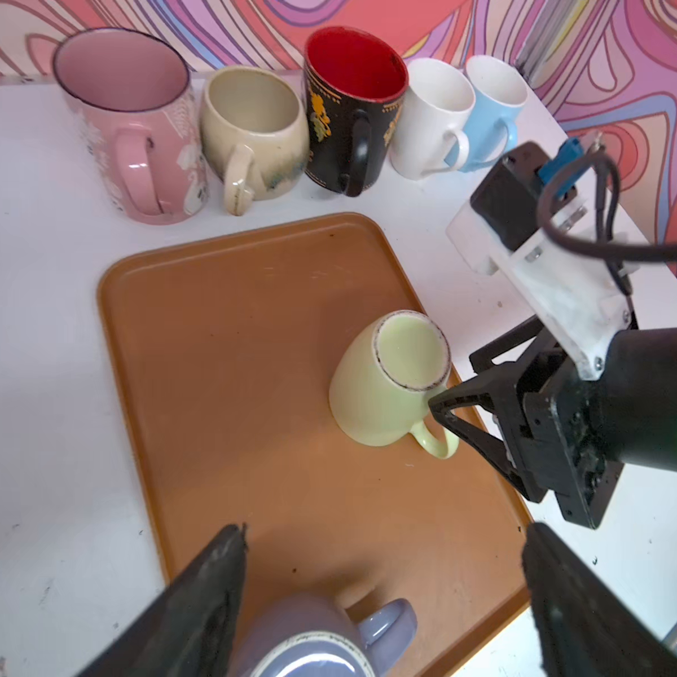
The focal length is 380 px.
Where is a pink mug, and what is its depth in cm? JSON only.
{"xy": [119, 71], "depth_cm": 30.1}
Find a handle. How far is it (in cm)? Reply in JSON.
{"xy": [131, 142], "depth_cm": 25.9}
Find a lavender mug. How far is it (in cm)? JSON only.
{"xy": [304, 640], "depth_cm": 19.1}
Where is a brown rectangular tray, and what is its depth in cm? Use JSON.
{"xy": [236, 316], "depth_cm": 34.1}
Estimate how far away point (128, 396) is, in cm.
28.8
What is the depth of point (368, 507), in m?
0.306
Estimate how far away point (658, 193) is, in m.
0.601
